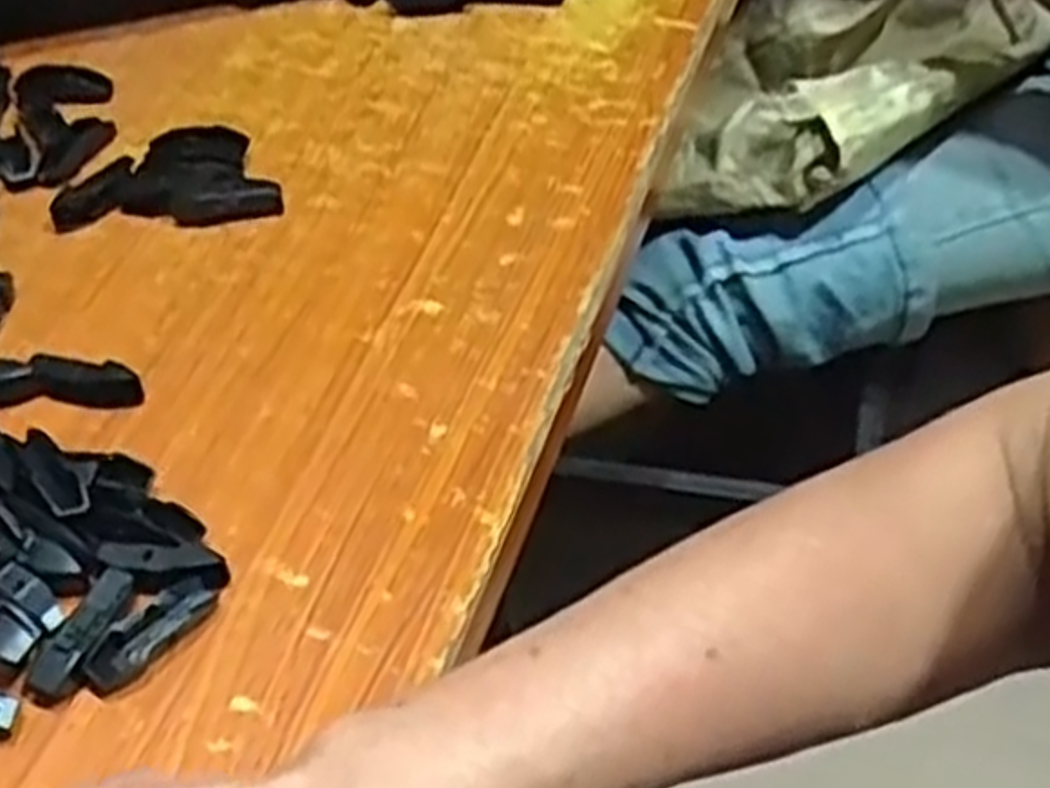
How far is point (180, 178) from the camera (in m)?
0.63
